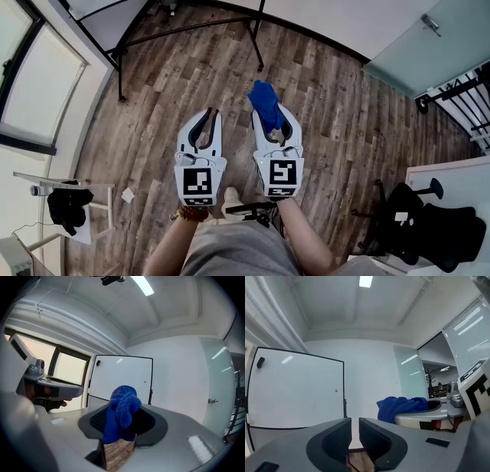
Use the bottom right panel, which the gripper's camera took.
How far are the whiteboard at pixel [295, 394] and the spot at [387, 360] from each other? Measure in m. -> 1.79
what is distance of the cloth at pixel [402, 406] to the camera
Measure in m. -> 0.14
Give the range difference of the spot at [392, 337] relative to the spot at [329, 426]. Measure in m. -> 2.21
Hey, which is nearer the camera, the whiteboard at pixel [295, 394] or the spot at [375, 366]? -> whiteboard at pixel [295, 394]
Give the depth of the spot at [289, 340] relative to the camera. Measure in m. -> 0.82
What depth does the camera see the spot at [427, 374] at? Measure in m. -> 1.95
what is distance of the spot at [387, 360] to the camera
Measure in m. -> 1.80
Depth of the spot at [348, 346] from the viewer? Measure in m. -> 1.70
